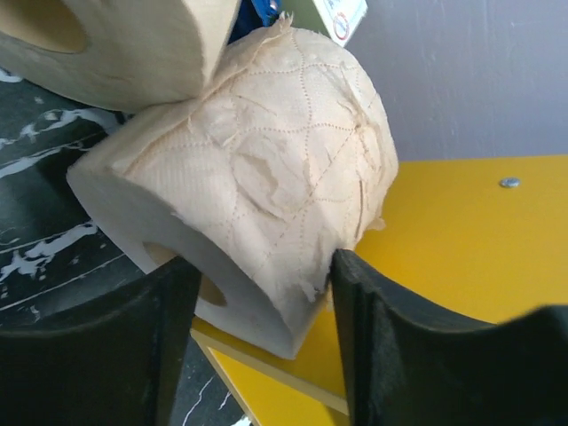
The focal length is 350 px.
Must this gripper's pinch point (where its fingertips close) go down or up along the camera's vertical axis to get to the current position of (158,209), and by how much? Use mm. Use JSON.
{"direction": "up", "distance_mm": 19}

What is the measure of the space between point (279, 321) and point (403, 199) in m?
0.146

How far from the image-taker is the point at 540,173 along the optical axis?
0.210 meters

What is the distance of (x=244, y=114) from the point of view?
113mm

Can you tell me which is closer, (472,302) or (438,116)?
(472,302)

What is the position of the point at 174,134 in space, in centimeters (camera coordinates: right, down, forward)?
(-3.3, -2.5, 10.6)

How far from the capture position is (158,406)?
92 mm

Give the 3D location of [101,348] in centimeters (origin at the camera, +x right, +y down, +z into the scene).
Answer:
(-3.3, 2.4, 6.2)

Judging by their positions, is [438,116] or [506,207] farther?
[438,116]

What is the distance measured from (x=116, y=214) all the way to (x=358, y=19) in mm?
228

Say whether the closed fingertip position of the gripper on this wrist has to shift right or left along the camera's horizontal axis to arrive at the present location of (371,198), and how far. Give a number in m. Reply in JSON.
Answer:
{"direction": "right", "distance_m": 0.045}

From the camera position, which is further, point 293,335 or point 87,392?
point 293,335

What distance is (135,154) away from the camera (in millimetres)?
102

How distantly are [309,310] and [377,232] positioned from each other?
0.096 meters

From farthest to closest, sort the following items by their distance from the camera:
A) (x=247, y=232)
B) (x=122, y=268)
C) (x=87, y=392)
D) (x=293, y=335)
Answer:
(x=122, y=268), (x=293, y=335), (x=247, y=232), (x=87, y=392)

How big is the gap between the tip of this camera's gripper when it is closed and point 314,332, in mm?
47

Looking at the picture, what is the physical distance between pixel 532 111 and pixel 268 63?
0.221 meters

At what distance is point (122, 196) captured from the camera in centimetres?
11.0

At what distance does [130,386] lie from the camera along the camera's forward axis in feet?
0.245

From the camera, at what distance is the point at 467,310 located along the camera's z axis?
147 millimetres

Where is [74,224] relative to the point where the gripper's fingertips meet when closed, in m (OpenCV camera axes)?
(-0.087, -0.013, 0.006)

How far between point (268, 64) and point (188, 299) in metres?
0.088

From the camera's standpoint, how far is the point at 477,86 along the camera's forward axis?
25.7 centimetres

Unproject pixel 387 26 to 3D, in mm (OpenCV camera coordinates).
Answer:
(80, -148, 270)

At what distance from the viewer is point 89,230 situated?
0.527 ft

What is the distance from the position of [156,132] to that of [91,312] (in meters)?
0.055

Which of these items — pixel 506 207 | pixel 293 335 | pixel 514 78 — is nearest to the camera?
pixel 293 335
